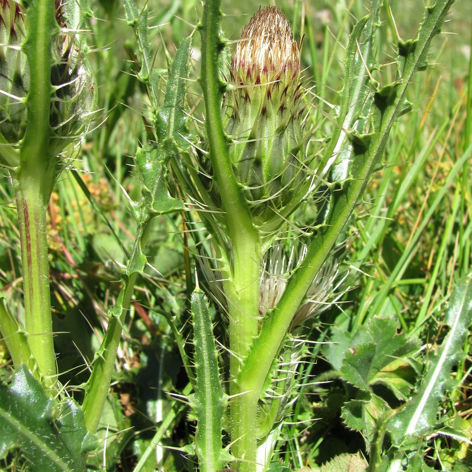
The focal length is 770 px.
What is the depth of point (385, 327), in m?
0.160
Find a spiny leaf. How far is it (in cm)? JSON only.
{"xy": [45, 15], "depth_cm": 11.8}
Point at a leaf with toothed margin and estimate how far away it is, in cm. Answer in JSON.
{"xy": [206, 390], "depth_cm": 13.1}
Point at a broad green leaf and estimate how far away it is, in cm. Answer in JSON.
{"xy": [372, 370], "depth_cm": 16.0}
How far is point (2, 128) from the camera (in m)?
0.127
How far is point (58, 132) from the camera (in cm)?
13.2
